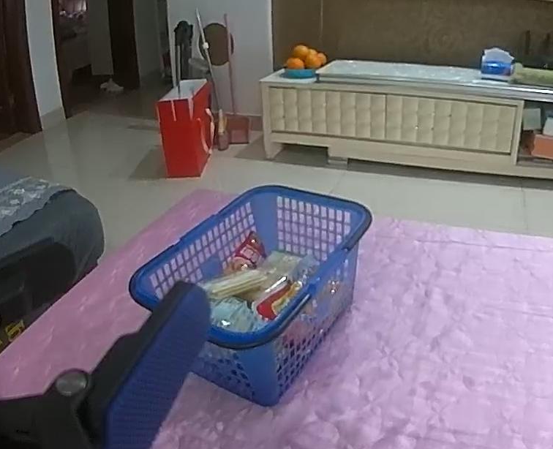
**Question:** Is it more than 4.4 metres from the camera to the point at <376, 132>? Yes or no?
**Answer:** no

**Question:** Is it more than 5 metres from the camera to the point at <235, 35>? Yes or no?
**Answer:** no

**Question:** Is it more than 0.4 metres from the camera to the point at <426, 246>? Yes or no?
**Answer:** yes

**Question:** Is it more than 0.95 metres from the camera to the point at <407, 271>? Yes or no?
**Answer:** no

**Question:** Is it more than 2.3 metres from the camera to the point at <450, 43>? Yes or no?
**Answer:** no

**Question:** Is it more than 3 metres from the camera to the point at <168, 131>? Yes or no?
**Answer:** no

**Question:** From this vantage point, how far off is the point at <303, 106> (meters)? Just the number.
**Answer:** 1.87

